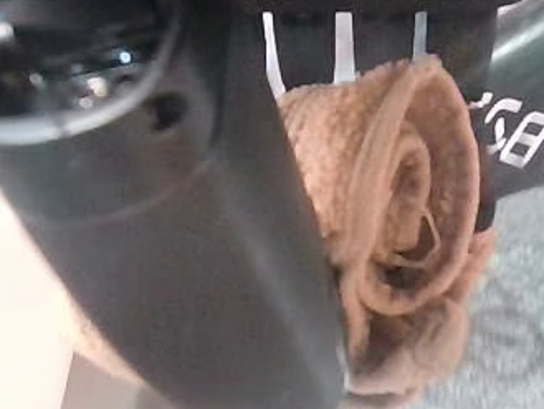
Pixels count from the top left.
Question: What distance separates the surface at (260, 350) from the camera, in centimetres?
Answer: ~6.7 centimetres

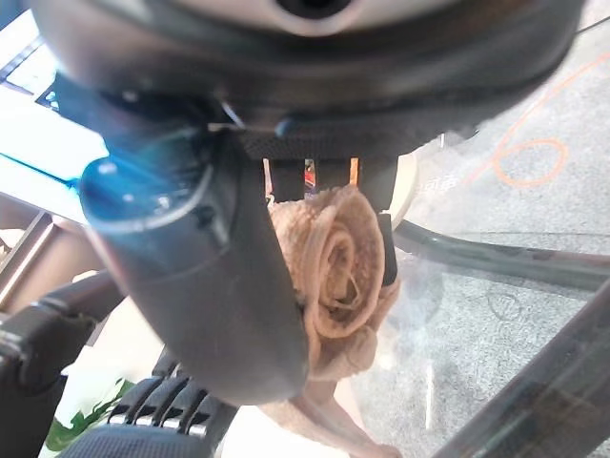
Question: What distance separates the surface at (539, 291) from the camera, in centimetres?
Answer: ~47.5 centimetres

